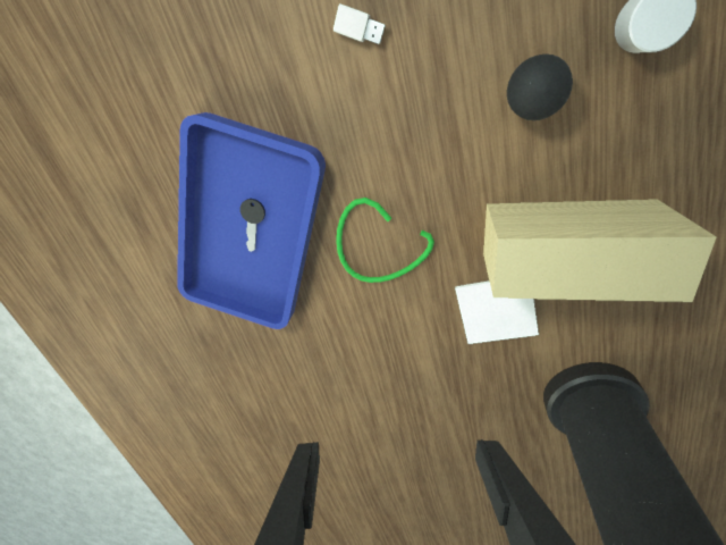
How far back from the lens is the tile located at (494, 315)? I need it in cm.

36.1 centimeters

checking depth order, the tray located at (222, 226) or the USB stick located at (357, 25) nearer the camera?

the USB stick

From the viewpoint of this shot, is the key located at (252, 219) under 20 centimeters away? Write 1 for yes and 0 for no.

0

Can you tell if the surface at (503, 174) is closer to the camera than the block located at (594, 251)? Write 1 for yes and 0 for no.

0

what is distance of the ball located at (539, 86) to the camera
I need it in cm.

23.7 centimeters

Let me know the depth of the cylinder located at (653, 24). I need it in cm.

22.5 centimeters

